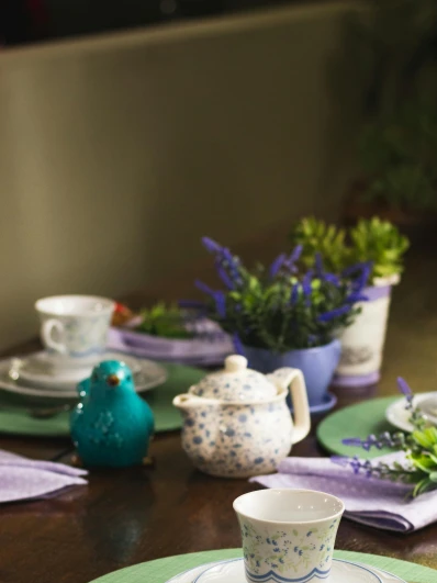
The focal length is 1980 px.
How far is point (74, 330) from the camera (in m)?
2.308
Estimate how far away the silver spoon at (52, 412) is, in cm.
225.2
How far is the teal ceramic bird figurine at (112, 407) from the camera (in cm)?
207.9
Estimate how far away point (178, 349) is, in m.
2.542
